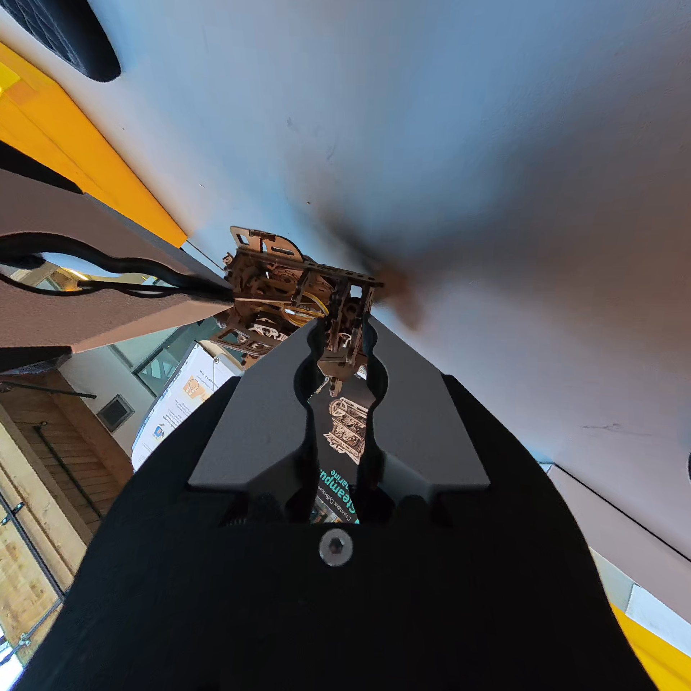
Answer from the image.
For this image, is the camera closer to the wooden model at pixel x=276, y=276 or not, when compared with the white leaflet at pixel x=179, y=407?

Yes.

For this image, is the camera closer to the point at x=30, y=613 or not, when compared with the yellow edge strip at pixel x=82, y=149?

No.

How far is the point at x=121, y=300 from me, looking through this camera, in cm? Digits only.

11

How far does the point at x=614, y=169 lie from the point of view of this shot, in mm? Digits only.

64

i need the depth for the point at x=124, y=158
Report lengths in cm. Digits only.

40

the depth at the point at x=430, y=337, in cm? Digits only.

19

